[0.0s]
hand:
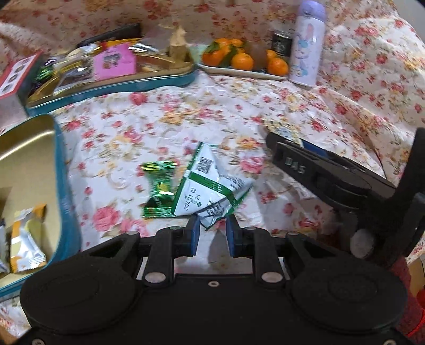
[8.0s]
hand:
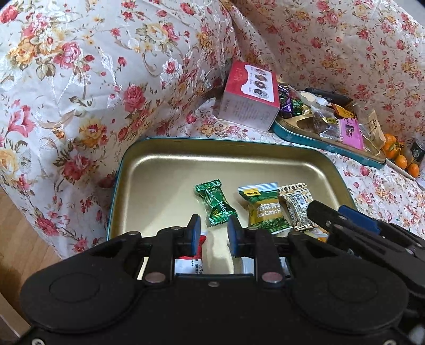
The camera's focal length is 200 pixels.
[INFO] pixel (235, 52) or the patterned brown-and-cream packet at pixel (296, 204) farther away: Pixel (235, 52).
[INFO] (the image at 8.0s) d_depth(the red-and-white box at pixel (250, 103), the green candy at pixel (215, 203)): 9.1 cm.
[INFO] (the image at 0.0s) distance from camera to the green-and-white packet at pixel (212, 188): 16.2 cm.
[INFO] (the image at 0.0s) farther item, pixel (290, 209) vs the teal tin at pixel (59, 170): Pixel (290, 209).
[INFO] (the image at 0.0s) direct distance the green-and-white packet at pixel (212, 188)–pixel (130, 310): 12.4 cm.
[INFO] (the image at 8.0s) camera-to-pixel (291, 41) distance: 35.0 cm.
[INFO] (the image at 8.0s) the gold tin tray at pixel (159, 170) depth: 25.2 cm.
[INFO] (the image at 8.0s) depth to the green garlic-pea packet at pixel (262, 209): 21.6 cm.
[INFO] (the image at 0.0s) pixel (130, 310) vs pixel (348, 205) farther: Pixel (348, 205).
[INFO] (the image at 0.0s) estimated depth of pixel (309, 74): 32.9 cm.
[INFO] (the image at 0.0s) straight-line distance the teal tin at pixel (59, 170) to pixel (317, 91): 44.3 cm.
